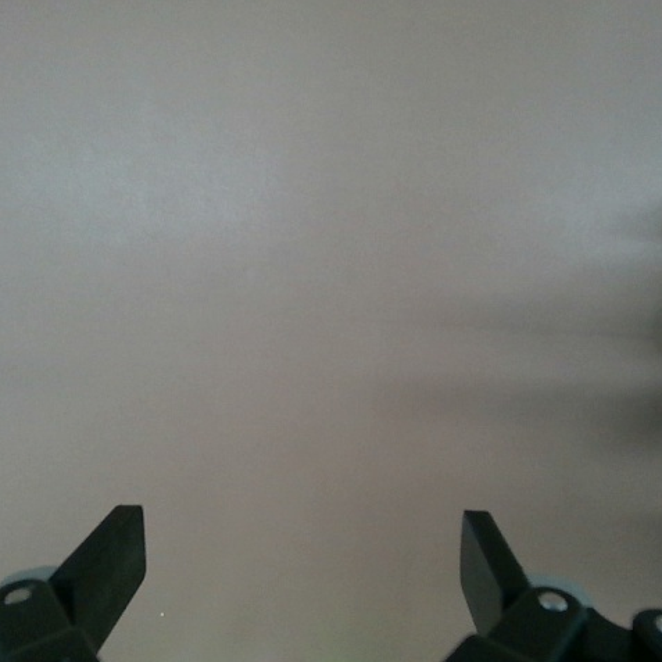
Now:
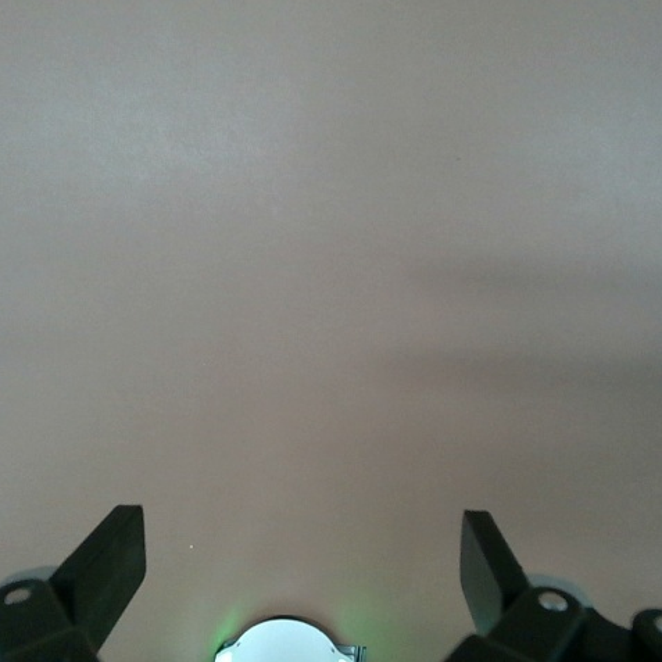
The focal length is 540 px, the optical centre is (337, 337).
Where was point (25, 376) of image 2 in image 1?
out of view
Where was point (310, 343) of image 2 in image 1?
[285, 405]
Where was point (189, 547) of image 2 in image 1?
[160, 614]
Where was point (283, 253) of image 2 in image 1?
[259, 316]
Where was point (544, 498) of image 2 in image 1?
[524, 563]
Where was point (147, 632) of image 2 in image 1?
out of view
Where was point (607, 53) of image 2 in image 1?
[569, 128]
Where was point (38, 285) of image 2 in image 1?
[13, 345]
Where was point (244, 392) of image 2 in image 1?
[219, 453]
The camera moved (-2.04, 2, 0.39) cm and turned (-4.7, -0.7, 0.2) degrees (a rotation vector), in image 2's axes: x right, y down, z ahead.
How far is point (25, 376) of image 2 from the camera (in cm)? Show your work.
Same point in image 1: out of view, so can't triangulate
Depth ≈ 62.6 cm
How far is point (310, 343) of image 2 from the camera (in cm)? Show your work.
Same point in image 1: (285, 405)
Lens distortion: small
Corrected for the turn = (285, 405) rotated by (4.7, 0.7, -0.2) degrees = (292, 360)
Disparity in x = 292 - 310 = -18 px
Pixels from centre = 292 - 337 = -45 px
Depth = (focal length · move right - pixels from centre · move ahead) / disparity = (540 · (-2.04) - (-45) · 0.39) / (-18) = (-1101.6 - (-17.55)) / (-18) = -1084.05 / (-18) = 60.2 cm
